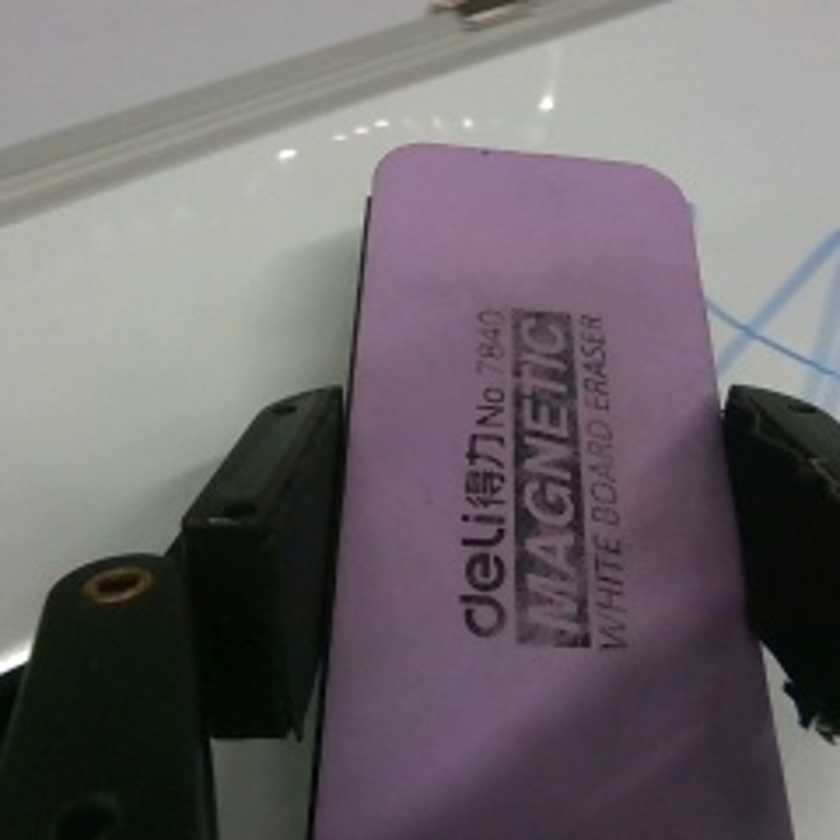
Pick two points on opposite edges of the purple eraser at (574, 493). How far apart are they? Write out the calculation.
Actual size ≈ 4.4 cm
Edge pixels: (348, 493), (726, 493)
Size in pixels = 726 − 348 = 378 px
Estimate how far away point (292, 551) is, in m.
0.07
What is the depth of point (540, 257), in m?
0.10
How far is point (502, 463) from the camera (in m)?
0.09
